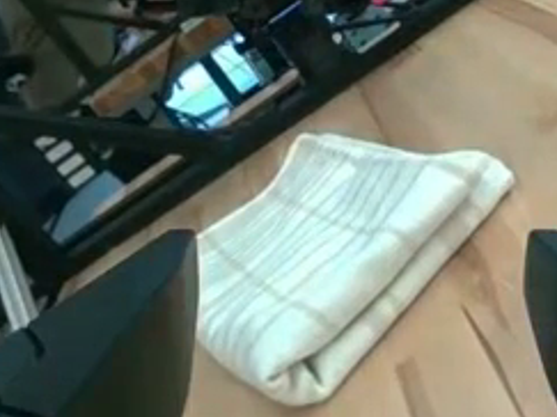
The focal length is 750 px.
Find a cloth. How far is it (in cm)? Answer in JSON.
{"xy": [322, 260], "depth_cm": 43.4}
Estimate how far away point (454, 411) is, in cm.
32.4
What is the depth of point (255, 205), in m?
0.586
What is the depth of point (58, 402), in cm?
5.9
